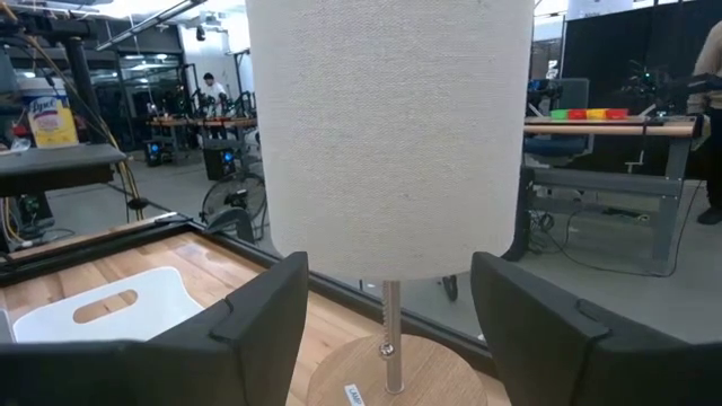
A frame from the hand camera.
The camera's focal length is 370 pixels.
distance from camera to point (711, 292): 1.7 m.
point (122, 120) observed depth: 4.5 m.
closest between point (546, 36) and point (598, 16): Point (598, 16).
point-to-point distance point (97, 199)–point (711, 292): 4.9 m.
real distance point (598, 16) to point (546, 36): 0.4 m.
